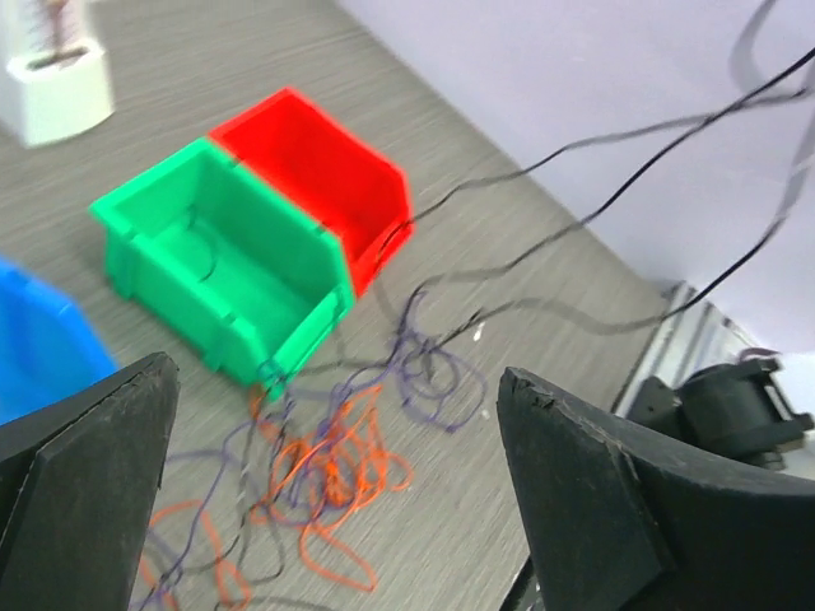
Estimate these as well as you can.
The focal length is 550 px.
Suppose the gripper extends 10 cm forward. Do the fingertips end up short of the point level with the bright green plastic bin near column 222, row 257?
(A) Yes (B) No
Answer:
A
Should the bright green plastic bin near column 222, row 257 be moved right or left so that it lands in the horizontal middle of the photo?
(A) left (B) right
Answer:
B
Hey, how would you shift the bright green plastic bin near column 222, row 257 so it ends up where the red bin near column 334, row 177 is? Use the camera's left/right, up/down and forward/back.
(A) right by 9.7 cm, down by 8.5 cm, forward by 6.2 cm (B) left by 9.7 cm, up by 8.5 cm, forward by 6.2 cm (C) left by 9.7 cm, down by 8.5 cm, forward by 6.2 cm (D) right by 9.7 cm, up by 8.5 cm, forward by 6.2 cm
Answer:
D
